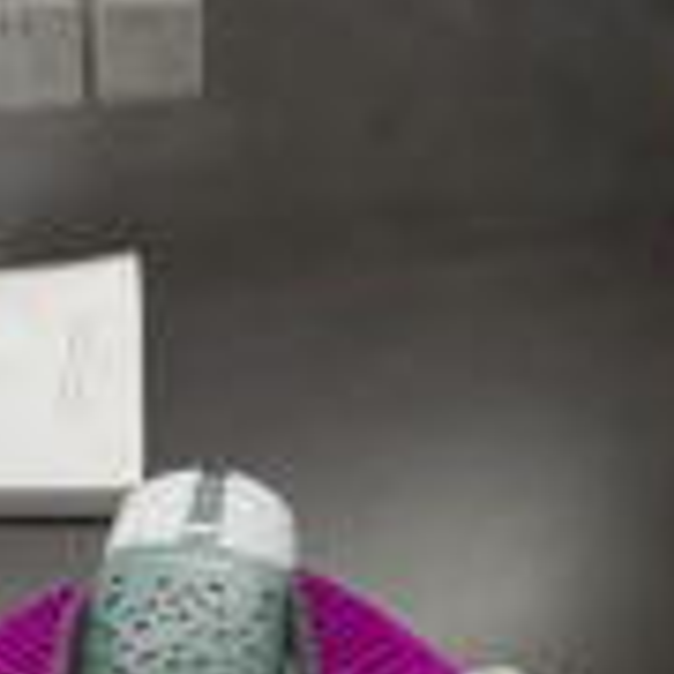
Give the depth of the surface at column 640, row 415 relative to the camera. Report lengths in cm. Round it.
Around 44 centimeters
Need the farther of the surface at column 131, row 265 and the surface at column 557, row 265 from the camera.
The surface at column 557, row 265
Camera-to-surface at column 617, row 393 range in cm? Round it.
Around 46 centimeters
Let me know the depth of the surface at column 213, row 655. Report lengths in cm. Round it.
Around 13 centimeters
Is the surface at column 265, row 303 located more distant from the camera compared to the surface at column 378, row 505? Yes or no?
Yes
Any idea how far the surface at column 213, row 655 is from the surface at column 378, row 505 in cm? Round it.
Around 22 centimeters
